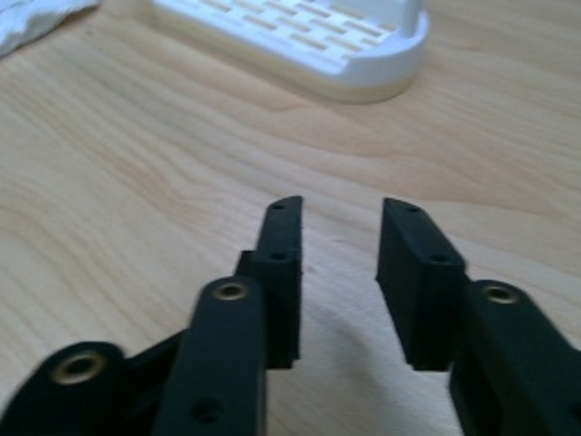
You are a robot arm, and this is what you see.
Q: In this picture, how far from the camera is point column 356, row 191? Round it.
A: 16 cm
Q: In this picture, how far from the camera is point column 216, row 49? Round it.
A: 22 cm
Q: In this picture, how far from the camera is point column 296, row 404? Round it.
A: 11 cm
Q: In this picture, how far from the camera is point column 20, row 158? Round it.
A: 17 cm
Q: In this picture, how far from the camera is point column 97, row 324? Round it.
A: 13 cm
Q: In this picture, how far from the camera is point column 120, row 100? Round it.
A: 19 cm
